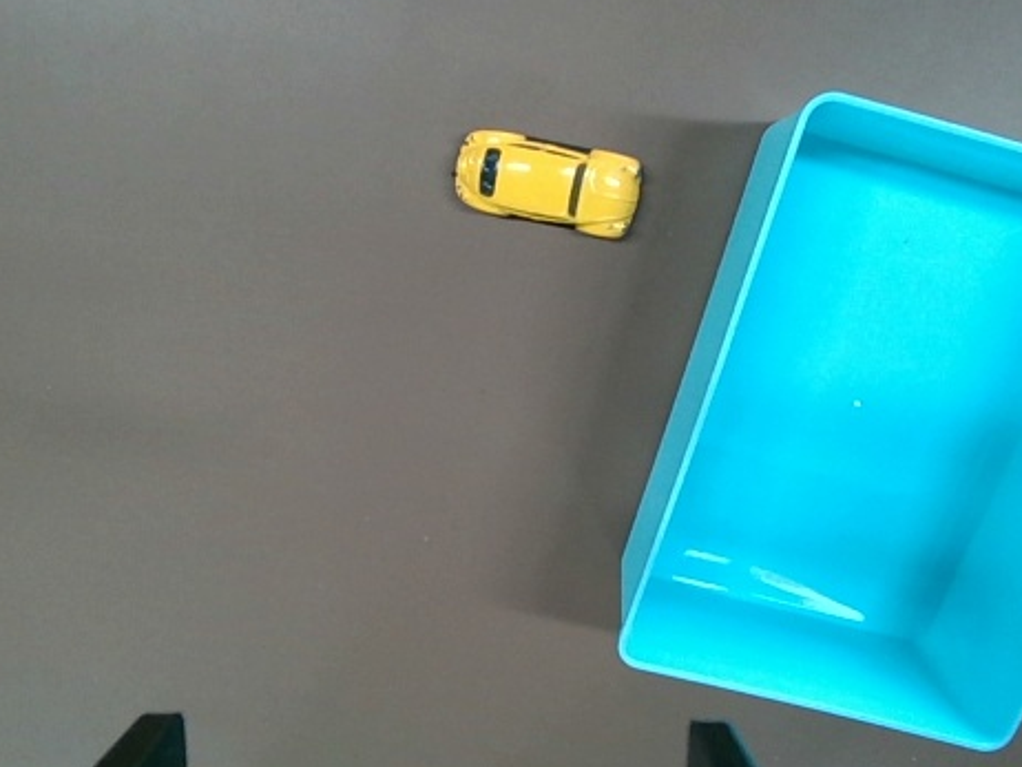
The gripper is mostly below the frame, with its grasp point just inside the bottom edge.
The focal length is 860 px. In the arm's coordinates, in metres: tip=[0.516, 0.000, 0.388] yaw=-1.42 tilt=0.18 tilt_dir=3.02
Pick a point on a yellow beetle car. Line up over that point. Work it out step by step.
Yellow beetle car: at (512, 175)
Going straight down, the gripper lands at: (507, 341)
Offset right in the picture ~ 0.004 m
Offset up in the picture ~ 0.102 m
Picture right, in the arm's axes = (cos(yaw), sin(yaw)) = (cos(-1.42), sin(-1.42)) = (0.150, -0.989)
Picture up, in the arm's axes = (-sin(yaw), cos(yaw)) = (0.989, 0.150)
Move = offset right * picture right + offset up * picture up = 0.004 * (0.150, -0.989) + 0.102 * (0.989, 0.150) = (0.101, 0.011) m
New position = tip + move = (0.516, 0.000) + (0.101, 0.011) = (0.617, 0.011) m
Length of the move = sqrt(0.101**2 + 0.011**2) = 0.102 m
Lined up to begin with (within 0.02 m)? 0.102 >= 0.02, so no
